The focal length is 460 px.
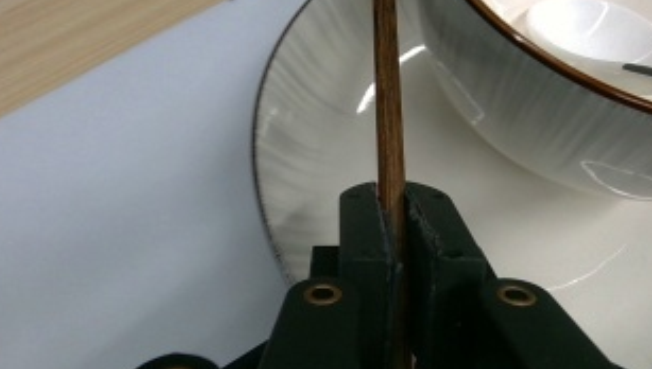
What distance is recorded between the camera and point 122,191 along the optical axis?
0.156 meters

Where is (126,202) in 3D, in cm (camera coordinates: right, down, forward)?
(-6.5, 0.6, 15.5)

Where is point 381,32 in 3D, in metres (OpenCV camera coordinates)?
(0.013, -0.036, 0.108)

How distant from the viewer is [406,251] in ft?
0.298

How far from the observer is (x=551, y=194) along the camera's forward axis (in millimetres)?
145

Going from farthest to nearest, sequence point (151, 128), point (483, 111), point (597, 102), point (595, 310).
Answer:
point (151, 128) → point (595, 310) → point (483, 111) → point (597, 102)

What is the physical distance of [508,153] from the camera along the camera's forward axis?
118mm

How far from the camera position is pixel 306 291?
7.1cm

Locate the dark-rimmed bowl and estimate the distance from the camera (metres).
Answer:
(540, 115), 0.091 metres

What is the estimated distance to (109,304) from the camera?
140 millimetres

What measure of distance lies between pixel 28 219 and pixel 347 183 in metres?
0.104

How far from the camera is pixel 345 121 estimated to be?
154mm

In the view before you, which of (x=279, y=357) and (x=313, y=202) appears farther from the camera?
(x=313, y=202)

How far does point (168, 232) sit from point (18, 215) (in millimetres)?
50

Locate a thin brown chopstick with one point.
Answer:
(387, 98)

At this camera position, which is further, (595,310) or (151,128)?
(151,128)

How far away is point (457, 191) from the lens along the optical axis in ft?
0.479

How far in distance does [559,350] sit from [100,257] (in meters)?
0.135

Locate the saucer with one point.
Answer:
(326, 151)

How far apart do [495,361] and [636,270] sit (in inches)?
3.98
